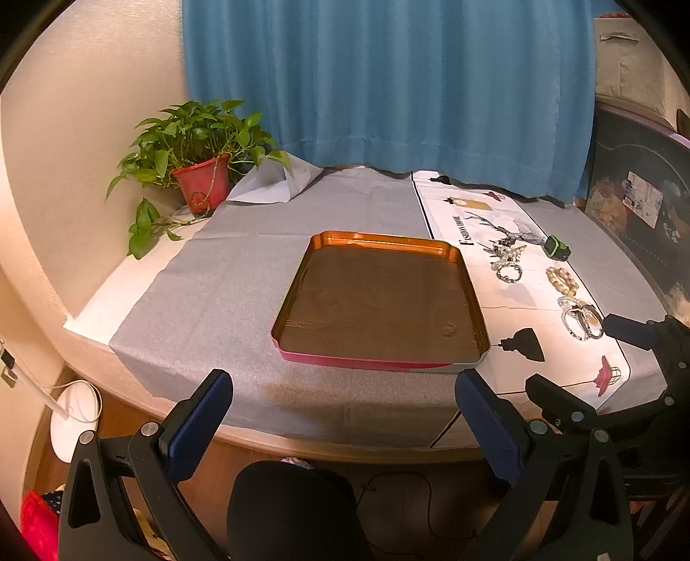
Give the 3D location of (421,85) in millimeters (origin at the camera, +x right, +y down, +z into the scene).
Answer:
(213, -566, 541)

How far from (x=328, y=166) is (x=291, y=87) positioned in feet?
0.90

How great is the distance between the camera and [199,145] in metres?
0.49

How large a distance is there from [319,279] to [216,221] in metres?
0.35

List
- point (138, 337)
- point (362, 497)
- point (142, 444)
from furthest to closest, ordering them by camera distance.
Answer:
point (362, 497) → point (138, 337) → point (142, 444)

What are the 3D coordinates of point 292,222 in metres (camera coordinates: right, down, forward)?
(-0.105, -0.147, 0.532)

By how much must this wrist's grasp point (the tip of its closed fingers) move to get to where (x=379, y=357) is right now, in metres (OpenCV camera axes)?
(0.040, 0.037, 0.156)

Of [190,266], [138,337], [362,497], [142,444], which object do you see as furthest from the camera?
[362,497]

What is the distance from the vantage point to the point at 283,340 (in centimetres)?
30.7

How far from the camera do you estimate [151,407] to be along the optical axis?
615 mm

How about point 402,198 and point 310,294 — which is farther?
point 402,198

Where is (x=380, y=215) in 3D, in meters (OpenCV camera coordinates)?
(0.079, -0.166, 0.547)

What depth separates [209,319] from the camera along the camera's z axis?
0.34 m

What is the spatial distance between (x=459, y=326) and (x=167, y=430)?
1.057 ft

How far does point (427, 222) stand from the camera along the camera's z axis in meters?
0.52

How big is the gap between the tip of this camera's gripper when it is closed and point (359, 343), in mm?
175

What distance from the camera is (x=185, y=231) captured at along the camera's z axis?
548 millimetres

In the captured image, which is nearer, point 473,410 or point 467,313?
point 473,410

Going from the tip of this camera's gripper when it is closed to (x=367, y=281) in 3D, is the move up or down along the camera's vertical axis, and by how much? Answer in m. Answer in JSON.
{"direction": "up", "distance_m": 0.051}

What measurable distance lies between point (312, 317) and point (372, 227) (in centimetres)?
25.3

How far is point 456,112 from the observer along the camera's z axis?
1.845 feet

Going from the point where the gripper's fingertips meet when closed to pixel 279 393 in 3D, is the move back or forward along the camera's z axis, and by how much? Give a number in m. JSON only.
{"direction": "forward", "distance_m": 0.136}

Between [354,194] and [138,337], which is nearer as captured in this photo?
[138,337]

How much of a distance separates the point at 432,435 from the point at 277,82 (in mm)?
836

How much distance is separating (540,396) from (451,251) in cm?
35.0

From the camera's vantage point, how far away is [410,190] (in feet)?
2.17

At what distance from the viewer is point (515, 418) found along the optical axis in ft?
0.22
